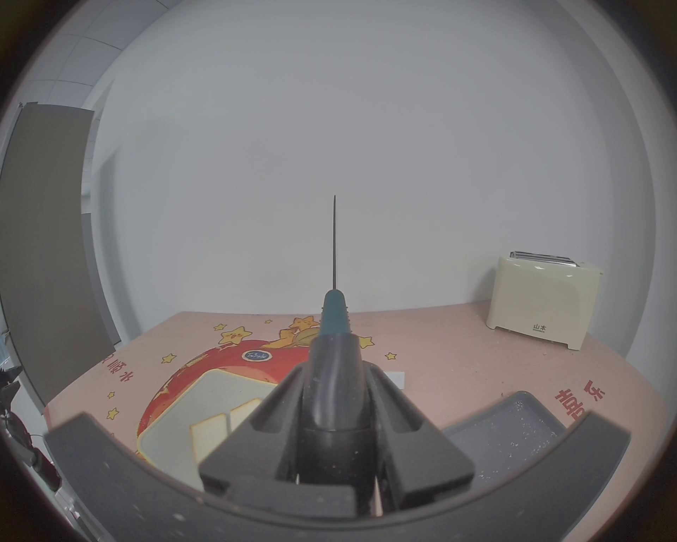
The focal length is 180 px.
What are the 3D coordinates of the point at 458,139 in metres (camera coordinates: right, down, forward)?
(0.312, -0.340, 0.356)

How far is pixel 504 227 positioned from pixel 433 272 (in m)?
0.257

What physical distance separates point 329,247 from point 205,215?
38.7cm

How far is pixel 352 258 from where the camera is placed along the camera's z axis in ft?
1.483

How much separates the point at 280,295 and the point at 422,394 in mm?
407

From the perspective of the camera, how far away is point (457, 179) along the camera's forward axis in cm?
38.3

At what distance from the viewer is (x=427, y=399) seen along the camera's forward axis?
0.665 ft

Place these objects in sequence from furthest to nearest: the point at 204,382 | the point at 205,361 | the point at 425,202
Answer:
the point at 425,202, the point at 205,361, the point at 204,382

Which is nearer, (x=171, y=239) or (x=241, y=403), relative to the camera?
(x=241, y=403)

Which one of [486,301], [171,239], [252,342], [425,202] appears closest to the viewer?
[252,342]

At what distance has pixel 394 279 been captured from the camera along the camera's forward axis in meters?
0.455

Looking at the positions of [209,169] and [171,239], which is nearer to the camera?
[209,169]

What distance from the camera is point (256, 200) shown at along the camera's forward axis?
1.437ft

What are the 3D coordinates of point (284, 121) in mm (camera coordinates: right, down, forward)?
(-138, -388, 382)

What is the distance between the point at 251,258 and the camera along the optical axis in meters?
0.475

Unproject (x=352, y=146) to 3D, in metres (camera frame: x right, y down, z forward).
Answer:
(0.035, -0.300, 0.389)

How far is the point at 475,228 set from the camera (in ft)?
1.332

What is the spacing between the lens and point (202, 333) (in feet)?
1.329

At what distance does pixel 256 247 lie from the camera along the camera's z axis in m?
0.467

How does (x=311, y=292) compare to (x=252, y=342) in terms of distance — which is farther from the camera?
(x=311, y=292)

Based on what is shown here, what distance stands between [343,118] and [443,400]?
0.595 metres

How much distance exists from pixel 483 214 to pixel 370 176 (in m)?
0.320

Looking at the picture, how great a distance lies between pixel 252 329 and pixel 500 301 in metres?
0.576
